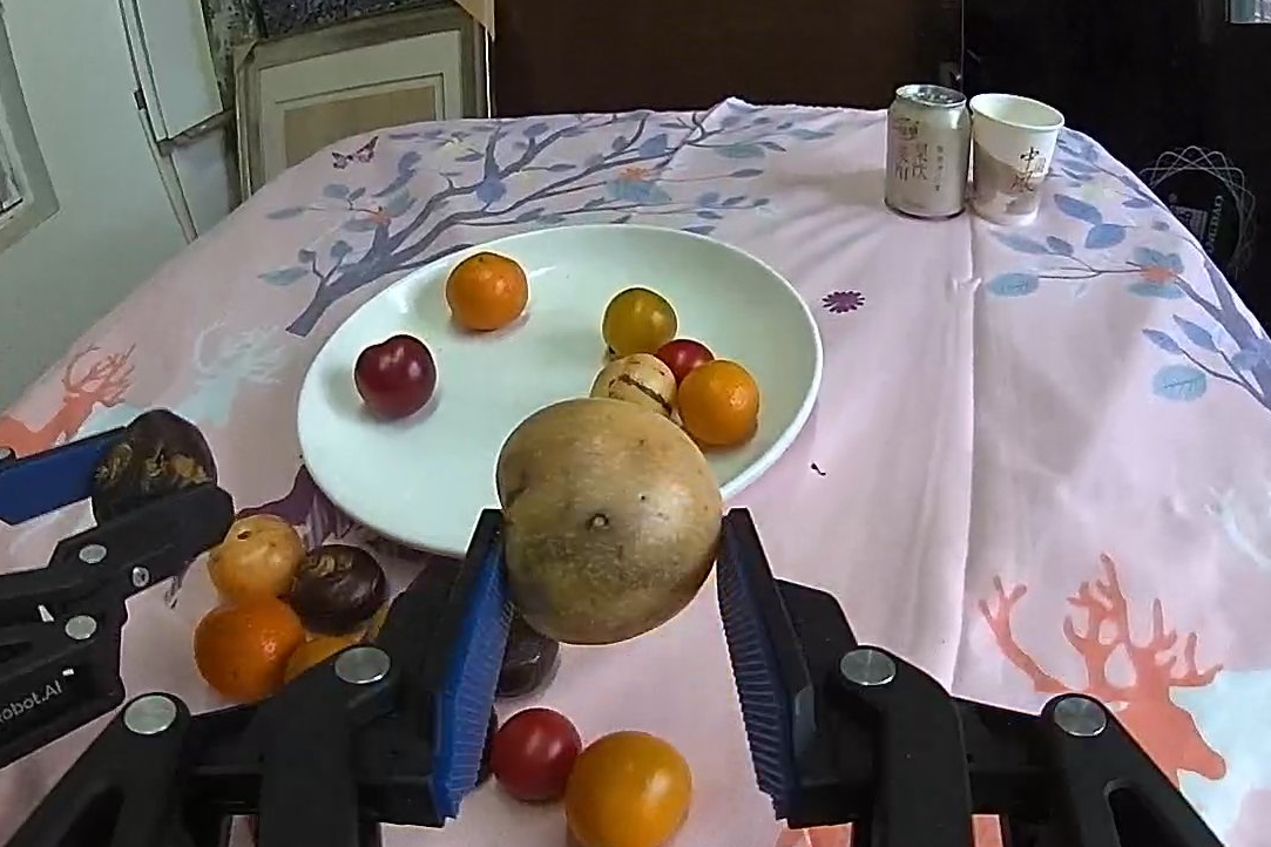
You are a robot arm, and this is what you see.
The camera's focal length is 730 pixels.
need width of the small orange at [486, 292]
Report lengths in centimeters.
About 4.6 centimeters
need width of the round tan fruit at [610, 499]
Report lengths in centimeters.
About 3.5 centimeters
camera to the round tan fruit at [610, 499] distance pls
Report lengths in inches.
About 4.2 inches
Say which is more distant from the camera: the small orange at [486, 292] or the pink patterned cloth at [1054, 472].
The small orange
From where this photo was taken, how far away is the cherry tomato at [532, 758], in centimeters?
About 19.4 centimeters
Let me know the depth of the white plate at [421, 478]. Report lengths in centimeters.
About 32.4 centimeters
